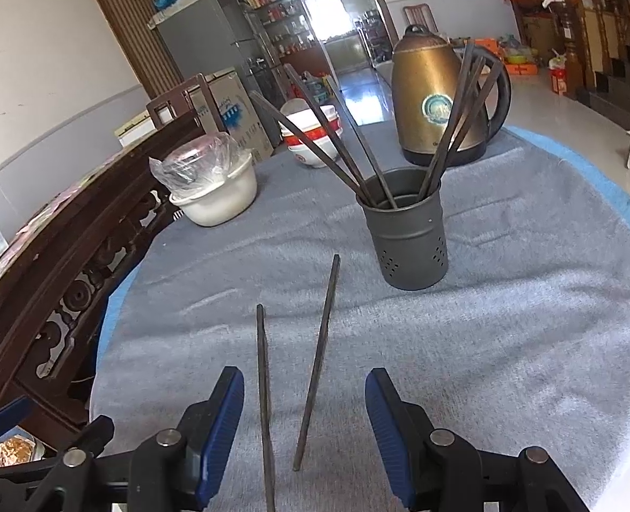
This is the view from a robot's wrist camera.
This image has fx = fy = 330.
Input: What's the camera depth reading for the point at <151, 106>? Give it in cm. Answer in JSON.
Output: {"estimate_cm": 151.8}
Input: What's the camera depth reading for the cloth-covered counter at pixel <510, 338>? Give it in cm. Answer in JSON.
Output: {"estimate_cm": 24.1}
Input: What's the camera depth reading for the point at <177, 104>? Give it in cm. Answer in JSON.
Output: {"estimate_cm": 151.4}
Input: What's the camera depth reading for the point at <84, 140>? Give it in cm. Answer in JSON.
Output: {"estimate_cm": 153.9}
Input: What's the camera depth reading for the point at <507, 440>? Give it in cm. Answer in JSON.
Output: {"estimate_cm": 17.9}
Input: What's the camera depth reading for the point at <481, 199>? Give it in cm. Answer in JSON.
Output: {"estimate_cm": 39.8}
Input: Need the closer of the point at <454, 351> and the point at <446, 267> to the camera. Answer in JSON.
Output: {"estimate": "point at <454, 351>"}
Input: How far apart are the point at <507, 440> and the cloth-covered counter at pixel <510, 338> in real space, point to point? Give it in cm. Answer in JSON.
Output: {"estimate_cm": 9.2}
